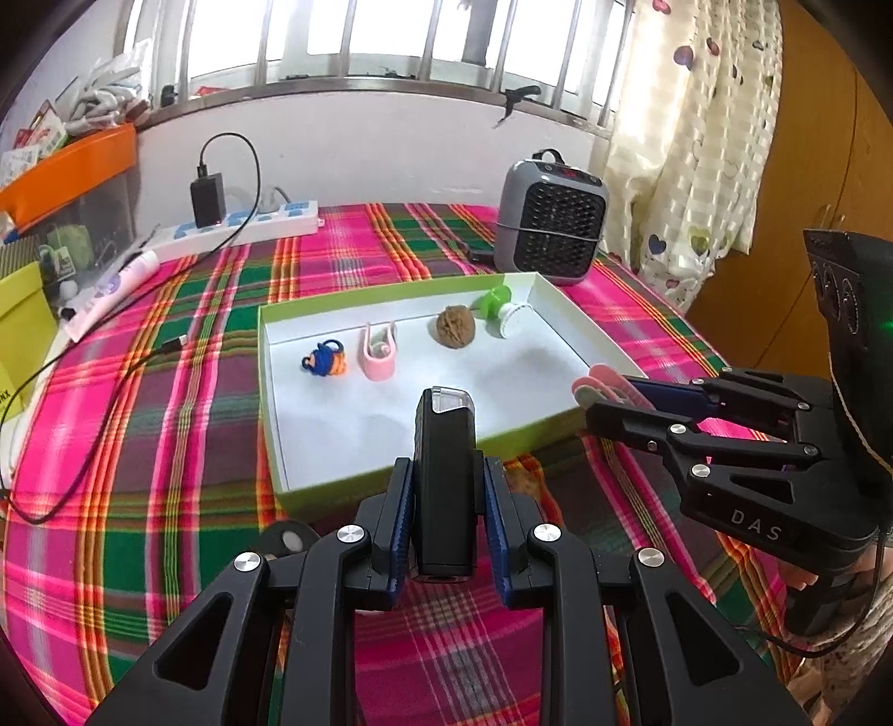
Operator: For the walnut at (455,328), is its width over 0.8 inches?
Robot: Yes.
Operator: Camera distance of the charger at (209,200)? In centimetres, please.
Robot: 31.1 centimetres.
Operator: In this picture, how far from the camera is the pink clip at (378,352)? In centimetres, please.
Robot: 22.7 centimetres.
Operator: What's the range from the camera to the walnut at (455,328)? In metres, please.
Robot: 0.245 metres.
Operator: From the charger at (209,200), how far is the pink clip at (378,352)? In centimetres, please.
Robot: 33.6 centimetres.
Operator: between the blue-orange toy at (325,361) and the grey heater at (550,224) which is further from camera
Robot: The grey heater.
